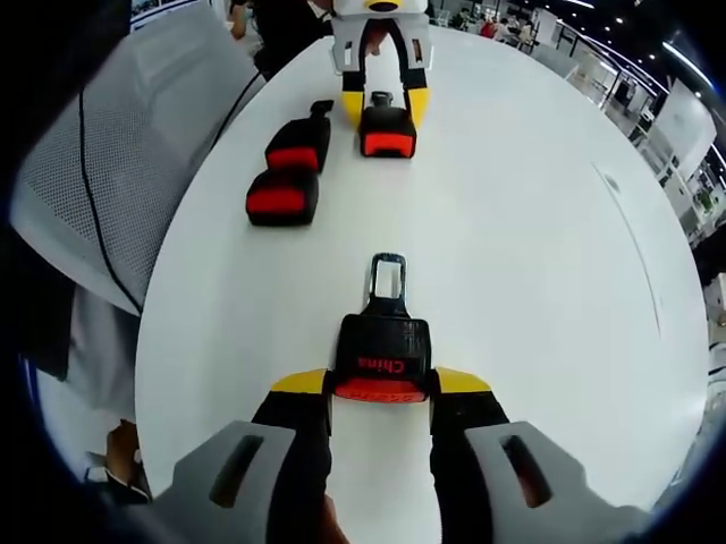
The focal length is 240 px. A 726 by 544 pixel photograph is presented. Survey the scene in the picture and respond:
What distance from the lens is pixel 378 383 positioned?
11.1 cm

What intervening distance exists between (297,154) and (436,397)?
0.193 meters

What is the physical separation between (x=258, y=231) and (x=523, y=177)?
277mm

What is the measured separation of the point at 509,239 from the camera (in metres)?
0.179

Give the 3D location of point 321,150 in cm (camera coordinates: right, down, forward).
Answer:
(-4.1, -10.4, 18.4)

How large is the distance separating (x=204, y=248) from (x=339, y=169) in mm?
140

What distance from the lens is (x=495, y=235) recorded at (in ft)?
0.592

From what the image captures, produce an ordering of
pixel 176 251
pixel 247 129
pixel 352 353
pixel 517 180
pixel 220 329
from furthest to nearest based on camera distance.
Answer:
pixel 247 129, pixel 517 180, pixel 176 251, pixel 220 329, pixel 352 353

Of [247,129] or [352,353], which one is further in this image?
[247,129]

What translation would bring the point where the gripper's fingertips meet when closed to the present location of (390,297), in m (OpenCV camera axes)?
(0.009, -0.046, 0.028)

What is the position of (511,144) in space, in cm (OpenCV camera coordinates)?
(18.8, -17.0, 24.9)

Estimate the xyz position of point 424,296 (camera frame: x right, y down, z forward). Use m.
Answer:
(0.036, 0.016, 0.156)

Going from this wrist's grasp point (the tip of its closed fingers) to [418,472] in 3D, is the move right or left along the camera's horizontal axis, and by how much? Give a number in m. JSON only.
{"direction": "right", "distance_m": 0.025}

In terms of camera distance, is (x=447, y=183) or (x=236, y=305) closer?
(x=236, y=305)

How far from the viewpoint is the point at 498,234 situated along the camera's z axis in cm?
18.1

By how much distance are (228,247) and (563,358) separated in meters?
0.281

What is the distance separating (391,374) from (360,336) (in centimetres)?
2.7

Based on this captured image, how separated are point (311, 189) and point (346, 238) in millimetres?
44

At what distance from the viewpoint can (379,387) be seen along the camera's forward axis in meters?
0.110

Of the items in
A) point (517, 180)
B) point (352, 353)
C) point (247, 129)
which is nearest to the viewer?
point (352, 353)

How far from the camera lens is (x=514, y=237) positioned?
0.593 ft

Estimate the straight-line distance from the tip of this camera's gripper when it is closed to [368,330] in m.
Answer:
0.031

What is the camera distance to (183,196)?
21.8 cm

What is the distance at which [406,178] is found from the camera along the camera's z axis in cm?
20.4

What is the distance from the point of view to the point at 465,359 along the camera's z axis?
0.138m

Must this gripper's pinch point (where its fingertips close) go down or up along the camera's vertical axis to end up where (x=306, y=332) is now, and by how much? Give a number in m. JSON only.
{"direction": "up", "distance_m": 0.024}
